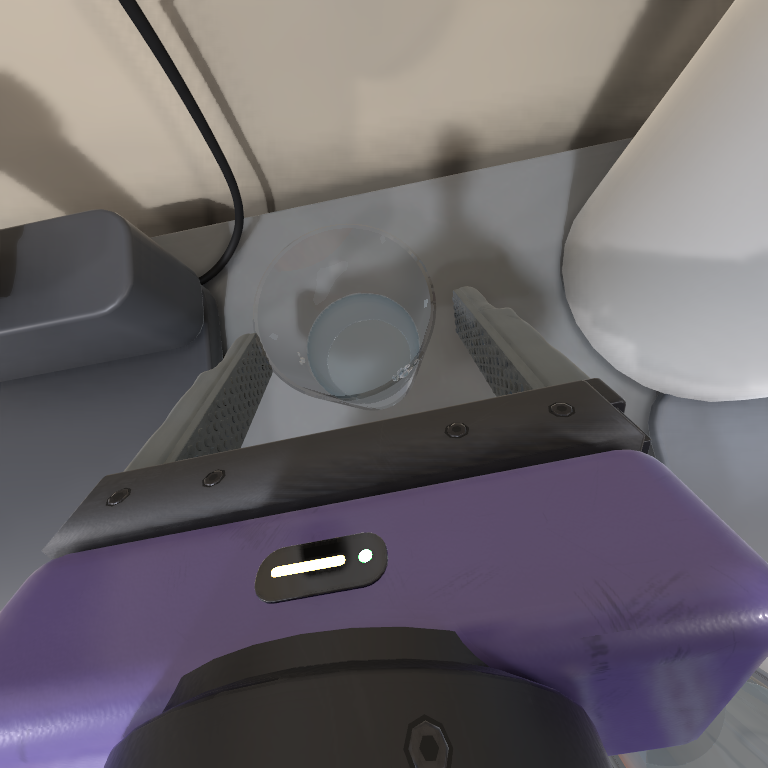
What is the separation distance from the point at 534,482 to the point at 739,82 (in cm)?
14.9

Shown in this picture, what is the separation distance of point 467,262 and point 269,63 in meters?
0.160

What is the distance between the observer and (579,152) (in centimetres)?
25.8

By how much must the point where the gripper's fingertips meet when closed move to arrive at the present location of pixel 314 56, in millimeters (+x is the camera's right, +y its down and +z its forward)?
(-23, -146, 2)

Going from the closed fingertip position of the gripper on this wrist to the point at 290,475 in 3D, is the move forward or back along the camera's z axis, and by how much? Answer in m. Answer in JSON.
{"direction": "back", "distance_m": 0.115}

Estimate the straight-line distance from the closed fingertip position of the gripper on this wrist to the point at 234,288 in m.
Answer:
0.133

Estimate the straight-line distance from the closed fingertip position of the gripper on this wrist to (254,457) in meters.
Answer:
0.117

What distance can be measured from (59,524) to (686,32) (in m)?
0.484

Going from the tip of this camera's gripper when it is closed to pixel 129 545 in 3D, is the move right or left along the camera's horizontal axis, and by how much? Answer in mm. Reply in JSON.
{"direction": "left", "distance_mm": 31}

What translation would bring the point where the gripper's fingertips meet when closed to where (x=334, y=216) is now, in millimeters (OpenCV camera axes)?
(-24, -99, 81)

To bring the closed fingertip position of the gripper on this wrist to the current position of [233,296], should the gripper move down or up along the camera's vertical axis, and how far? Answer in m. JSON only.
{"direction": "up", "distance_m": 0.038}

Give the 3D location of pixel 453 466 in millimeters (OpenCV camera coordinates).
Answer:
(12, 15, 62)

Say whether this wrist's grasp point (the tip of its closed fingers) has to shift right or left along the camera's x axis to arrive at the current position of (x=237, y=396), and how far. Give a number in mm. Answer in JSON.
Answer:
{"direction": "left", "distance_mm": 46}

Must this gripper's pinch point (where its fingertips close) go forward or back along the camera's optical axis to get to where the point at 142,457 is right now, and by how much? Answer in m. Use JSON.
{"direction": "back", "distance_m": 0.081}

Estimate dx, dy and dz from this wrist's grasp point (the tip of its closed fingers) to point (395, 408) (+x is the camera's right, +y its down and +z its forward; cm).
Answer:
(2.1, 4.4, 5.5)

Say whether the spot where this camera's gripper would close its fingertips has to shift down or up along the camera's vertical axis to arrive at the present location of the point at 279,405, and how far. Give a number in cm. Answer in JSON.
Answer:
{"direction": "down", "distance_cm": 4.2}

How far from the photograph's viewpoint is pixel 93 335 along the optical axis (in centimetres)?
19.3

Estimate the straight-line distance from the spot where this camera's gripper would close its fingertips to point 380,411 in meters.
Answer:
0.073

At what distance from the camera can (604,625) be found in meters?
0.039

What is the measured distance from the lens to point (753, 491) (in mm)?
205
